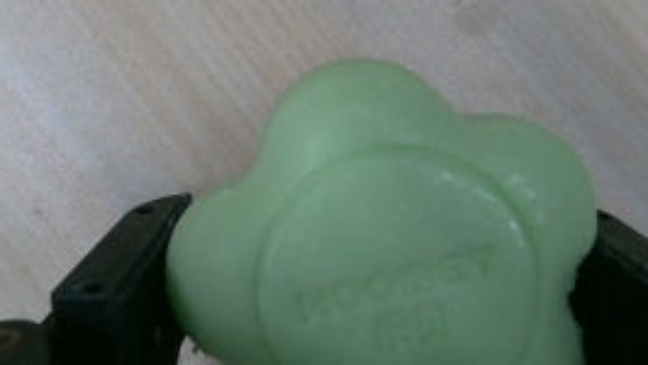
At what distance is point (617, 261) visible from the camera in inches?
2.91

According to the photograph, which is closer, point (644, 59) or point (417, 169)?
point (417, 169)

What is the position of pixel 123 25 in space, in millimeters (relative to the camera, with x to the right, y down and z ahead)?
(-39, -31, 103)

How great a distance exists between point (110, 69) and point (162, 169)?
22 mm

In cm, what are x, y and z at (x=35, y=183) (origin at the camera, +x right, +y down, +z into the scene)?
(-5.7, 0.0, 10.3)

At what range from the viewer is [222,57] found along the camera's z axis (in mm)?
104

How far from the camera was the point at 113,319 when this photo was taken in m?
0.064

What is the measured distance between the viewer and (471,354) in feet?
0.225

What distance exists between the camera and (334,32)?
0.105 meters

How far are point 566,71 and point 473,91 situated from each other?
0.063 feet

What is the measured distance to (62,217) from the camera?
0.338 feet

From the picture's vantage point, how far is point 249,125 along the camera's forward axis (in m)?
0.104

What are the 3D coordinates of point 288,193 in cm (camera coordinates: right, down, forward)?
(-0.5, 0.1, 6.8)

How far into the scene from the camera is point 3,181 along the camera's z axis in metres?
0.102

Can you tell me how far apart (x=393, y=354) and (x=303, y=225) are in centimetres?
2.0

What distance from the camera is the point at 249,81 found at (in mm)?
104

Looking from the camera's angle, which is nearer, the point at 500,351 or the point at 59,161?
the point at 500,351

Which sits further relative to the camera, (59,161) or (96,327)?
(59,161)

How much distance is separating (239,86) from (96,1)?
3.2 cm

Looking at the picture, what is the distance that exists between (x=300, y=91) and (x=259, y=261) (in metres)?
0.024
